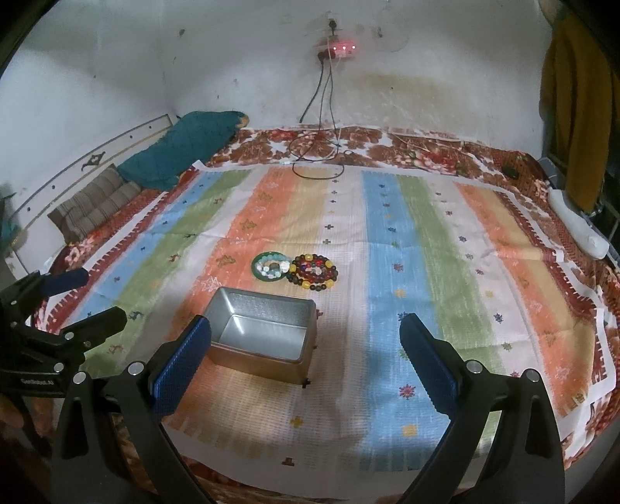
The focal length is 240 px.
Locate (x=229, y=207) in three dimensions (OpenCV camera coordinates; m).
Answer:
(-0.214, -0.123, 0.609)

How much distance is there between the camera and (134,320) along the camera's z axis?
336mm

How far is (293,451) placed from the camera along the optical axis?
197mm

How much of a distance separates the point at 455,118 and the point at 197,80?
4.378ft

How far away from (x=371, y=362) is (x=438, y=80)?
44.78 inches

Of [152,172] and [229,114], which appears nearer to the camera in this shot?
[152,172]

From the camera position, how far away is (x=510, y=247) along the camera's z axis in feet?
1.47

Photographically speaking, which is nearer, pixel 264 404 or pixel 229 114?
pixel 264 404

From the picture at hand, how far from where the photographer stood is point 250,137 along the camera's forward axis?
101.4cm

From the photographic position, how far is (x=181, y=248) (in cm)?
48.8

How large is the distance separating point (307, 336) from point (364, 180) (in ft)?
1.89

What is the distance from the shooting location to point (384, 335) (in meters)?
0.32

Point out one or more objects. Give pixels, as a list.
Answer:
- white roll (578, 225)

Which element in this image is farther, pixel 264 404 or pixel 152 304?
pixel 152 304

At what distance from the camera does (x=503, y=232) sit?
1.618 ft

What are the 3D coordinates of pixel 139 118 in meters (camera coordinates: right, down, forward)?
(-0.879, -0.700, 0.850)

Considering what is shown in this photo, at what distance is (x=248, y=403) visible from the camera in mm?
247

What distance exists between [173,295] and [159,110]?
120.8 cm
